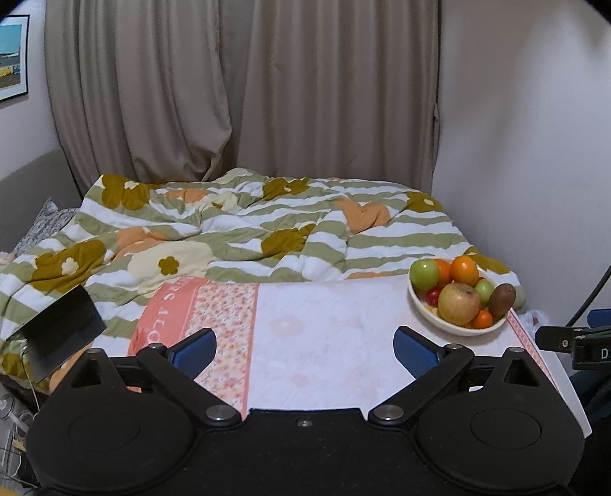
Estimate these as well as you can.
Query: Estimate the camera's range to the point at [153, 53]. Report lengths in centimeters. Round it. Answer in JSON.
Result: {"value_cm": 93}
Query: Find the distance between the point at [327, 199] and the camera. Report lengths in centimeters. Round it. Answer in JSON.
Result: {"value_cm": 118}
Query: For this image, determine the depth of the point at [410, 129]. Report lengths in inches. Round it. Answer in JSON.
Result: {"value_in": 55}
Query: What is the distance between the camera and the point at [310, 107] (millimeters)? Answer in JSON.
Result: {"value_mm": 1324}
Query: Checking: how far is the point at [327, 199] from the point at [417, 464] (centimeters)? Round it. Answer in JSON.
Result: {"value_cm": 119}
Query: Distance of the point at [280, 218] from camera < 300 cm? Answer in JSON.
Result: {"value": true}
